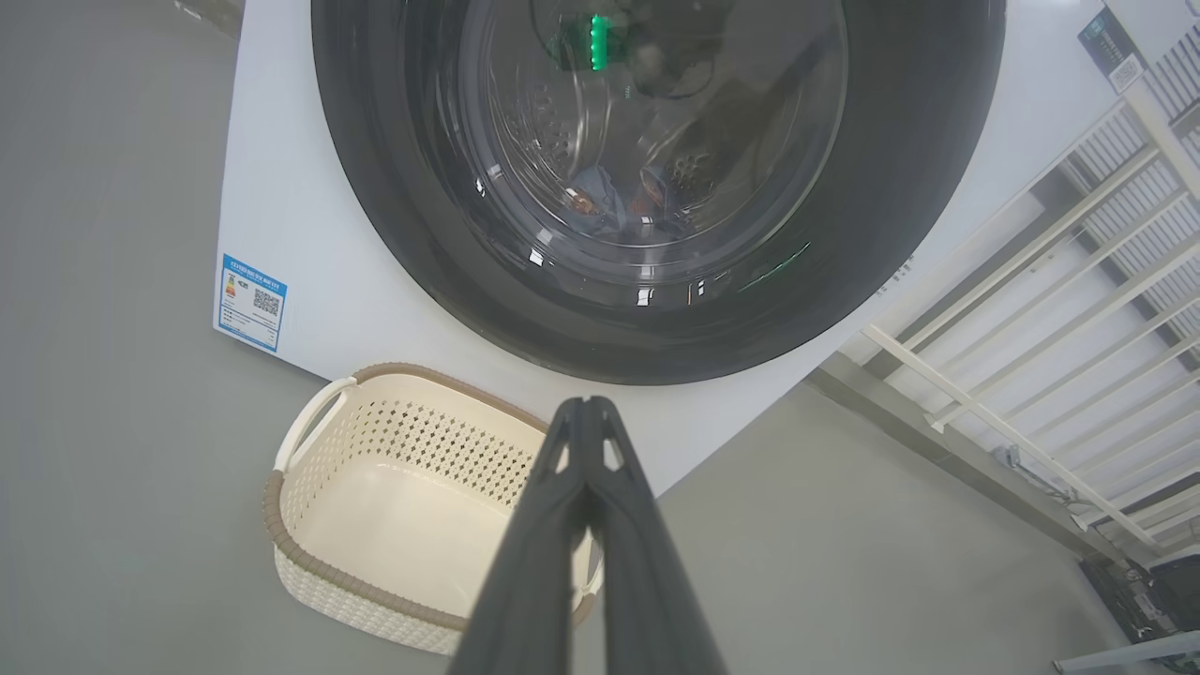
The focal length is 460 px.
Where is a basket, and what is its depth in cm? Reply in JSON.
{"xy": [394, 490], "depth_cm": 54.8}
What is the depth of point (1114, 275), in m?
1.42
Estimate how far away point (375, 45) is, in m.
0.32
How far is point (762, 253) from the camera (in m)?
0.42
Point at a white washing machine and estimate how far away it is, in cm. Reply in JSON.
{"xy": [672, 167], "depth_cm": 43.0}
